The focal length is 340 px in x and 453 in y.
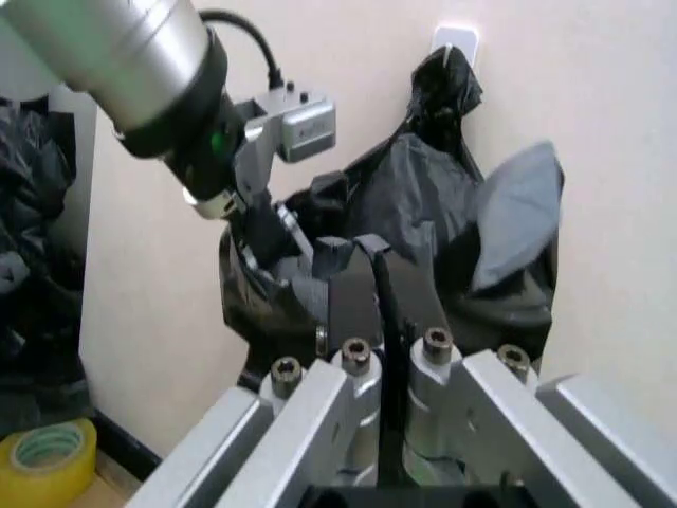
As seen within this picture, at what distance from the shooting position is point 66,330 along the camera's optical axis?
691 mm

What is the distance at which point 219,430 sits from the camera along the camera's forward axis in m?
0.067

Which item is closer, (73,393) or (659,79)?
(659,79)

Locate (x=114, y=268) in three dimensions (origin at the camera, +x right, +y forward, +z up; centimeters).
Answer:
(-40.9, 63.8, -1.8)

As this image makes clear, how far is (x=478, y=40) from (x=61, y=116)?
86.9 cm

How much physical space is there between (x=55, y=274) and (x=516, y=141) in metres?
0.830

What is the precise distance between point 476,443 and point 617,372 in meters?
0.391

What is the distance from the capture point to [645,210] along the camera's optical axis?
339 mm

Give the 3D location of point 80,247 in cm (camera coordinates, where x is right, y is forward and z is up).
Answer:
(-55.1, 74.3, 1.3)

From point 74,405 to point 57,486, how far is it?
16.7cm

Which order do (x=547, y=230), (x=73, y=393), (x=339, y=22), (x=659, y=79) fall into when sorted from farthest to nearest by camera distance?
1. (x=73, y=393)
2. (x=339, y=22)
3. (x=659, y=79)
4. (x=547, y=230)

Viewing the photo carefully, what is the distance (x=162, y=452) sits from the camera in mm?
622

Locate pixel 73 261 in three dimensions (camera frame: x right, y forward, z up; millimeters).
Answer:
(-544, 712, -11)

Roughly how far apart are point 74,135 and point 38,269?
0.257m

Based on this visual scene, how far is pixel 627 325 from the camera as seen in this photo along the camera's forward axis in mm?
349

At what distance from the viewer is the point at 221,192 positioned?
9.27 inches

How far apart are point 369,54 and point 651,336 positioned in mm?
386

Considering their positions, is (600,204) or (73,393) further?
(73,393)

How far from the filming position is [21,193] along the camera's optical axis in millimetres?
678

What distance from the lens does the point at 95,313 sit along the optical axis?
0.666 m

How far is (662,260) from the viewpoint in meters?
0.335

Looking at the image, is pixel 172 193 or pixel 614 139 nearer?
pixel 614 139

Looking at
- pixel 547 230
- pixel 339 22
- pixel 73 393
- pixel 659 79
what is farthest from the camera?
pixel 73 393
